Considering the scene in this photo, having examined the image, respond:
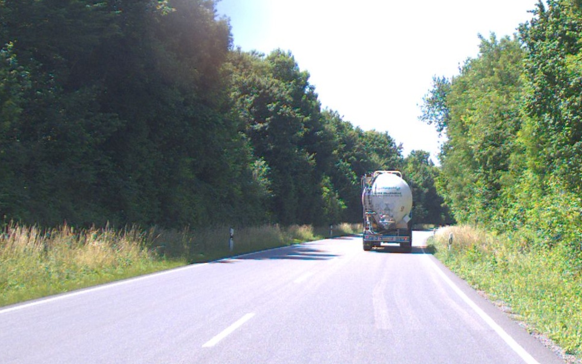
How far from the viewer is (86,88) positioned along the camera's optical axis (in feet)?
132

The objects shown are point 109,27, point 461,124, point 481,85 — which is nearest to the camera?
point 109,27

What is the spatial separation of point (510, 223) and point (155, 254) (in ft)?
70.5

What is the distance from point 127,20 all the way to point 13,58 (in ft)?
16.5

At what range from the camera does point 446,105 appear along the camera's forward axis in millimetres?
76554

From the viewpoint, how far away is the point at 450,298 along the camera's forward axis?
19329 millimetres

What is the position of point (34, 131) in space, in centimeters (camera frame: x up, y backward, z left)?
(170, -3619, 907)

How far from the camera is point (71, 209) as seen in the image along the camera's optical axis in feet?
116

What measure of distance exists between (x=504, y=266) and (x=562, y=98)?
533 cm

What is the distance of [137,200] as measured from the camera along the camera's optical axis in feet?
142

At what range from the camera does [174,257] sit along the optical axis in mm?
34719

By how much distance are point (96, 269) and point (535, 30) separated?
55.3ft

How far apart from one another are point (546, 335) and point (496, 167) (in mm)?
39357

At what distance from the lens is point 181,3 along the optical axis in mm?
46844

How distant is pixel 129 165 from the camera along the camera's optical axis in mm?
41496

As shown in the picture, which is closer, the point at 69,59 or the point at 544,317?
the point at 544,317

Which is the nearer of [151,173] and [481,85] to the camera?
[151,173]

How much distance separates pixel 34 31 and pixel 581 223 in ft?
65.6

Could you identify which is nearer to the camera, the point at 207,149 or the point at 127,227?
the point at 127,227

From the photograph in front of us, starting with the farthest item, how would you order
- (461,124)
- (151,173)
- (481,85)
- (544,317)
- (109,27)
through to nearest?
(461,124)
(481,85)
(151,173)
(109,27)
(544,317)

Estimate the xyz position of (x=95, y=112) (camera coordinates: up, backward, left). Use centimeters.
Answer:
(264, -4052, 778)

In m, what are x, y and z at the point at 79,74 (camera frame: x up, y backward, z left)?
(4.12, -41.02, 8.51)

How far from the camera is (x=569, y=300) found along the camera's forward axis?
743 inches
